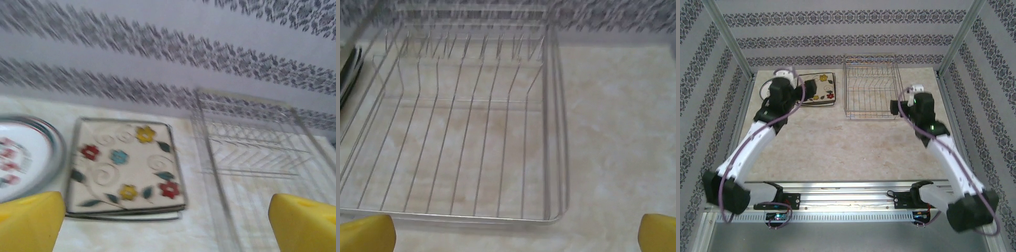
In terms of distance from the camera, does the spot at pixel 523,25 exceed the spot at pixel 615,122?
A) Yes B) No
A

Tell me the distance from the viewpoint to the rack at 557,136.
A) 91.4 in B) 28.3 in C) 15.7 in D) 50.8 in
C

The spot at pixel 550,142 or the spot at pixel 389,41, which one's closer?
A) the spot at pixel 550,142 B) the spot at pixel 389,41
A

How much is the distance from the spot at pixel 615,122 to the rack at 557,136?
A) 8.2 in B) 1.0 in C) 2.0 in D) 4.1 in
D

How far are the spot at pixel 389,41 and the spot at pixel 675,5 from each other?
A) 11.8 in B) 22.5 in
B

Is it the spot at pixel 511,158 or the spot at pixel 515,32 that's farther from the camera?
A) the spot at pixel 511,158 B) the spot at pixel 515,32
B

